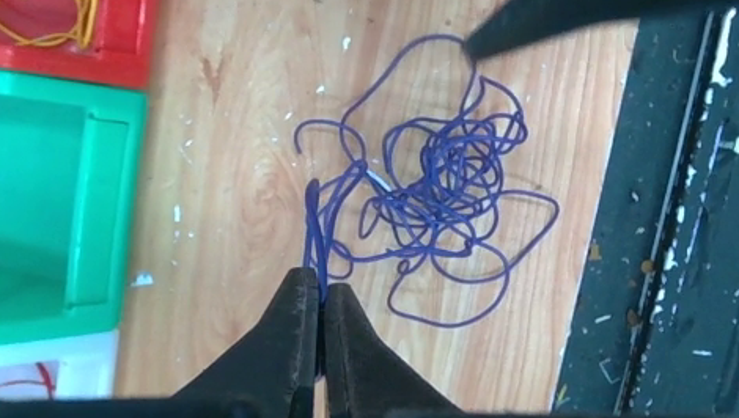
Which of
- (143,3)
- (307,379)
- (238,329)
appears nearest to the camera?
(307,379)

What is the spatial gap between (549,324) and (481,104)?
11.8cm

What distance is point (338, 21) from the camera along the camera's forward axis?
1.111 ft

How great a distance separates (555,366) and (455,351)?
52 millimetres

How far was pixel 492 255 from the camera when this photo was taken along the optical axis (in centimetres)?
35.1

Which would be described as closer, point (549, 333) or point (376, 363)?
point (376, 363)

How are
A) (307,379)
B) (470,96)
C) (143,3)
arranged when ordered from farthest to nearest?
(470,96), (143,3), (307,379)

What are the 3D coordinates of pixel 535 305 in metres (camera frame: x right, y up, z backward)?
(0.084, -0.049, -0.354)

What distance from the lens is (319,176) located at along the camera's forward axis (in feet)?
1.15

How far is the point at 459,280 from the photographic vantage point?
0.35 metres

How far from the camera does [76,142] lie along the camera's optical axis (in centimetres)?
35.1

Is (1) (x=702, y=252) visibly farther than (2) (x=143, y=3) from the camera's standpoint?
Yes

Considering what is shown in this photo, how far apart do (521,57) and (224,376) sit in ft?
0.93

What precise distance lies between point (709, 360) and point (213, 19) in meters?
0.30

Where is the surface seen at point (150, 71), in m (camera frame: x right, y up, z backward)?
(-0.115, 0.072, -0.346)

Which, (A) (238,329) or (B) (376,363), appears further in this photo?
(A) (238,329)

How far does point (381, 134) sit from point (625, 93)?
121 mm

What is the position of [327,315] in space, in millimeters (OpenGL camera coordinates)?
(-7, -18, -115)

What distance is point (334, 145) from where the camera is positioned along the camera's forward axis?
0.35 m

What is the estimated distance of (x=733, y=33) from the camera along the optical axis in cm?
33.2

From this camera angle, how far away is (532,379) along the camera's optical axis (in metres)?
0.36

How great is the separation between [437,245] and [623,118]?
111 mm

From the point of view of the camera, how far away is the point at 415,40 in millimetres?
337
